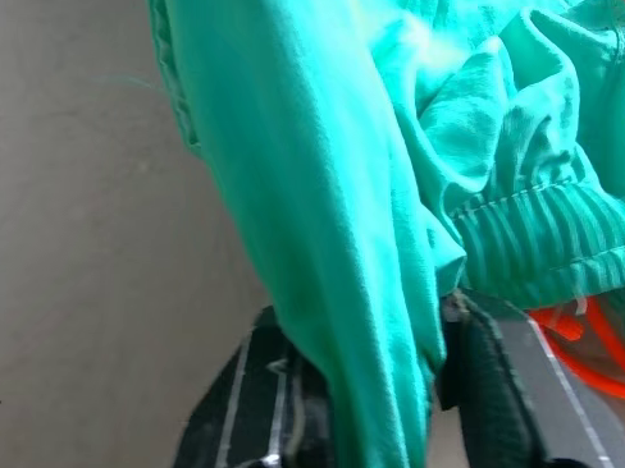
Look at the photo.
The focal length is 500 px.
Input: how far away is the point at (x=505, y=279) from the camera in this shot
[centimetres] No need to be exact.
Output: 10 cm
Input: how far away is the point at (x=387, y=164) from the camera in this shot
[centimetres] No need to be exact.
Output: 7 cm
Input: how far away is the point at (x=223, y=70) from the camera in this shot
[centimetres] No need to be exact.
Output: 7 cm
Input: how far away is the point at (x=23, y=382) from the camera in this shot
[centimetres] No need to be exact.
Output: 12 cm
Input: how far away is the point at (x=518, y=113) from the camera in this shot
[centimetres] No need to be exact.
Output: 10 cm
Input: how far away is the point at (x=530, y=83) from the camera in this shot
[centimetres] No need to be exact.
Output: 11 cm
